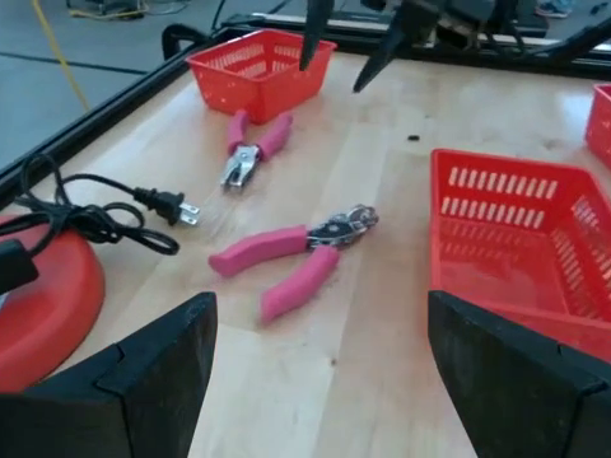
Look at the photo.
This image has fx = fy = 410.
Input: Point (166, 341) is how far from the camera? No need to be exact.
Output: 7 cm
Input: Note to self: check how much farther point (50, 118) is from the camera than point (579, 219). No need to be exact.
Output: 200 cm
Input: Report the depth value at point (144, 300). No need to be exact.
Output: 28 cm
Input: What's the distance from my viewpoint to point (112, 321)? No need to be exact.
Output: 26 cm
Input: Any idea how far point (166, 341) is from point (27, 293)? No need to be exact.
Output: 22 cm
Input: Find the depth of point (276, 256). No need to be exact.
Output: 30 cm
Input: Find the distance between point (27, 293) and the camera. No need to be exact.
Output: 24 cm
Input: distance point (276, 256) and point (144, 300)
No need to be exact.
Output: 10 cm
